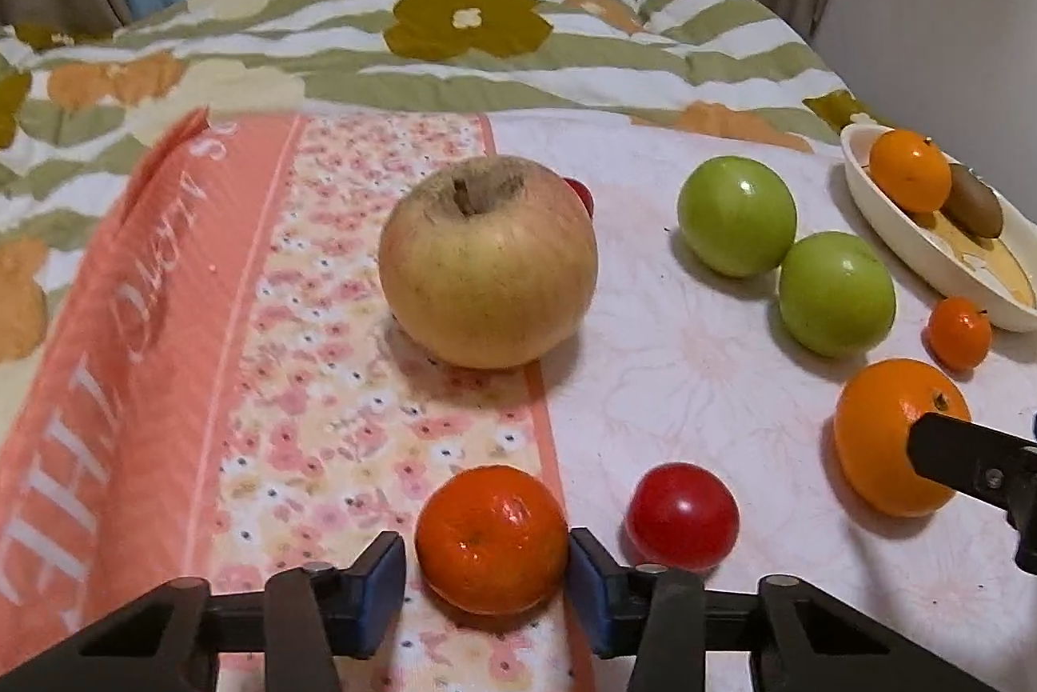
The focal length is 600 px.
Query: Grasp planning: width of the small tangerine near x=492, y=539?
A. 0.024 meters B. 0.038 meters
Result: B
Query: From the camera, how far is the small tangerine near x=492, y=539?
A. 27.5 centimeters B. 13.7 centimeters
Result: B
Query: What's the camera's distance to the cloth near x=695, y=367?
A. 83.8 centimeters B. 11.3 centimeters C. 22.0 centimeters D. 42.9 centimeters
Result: C
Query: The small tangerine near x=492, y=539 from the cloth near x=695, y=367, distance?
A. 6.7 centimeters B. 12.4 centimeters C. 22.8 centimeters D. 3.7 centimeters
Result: B
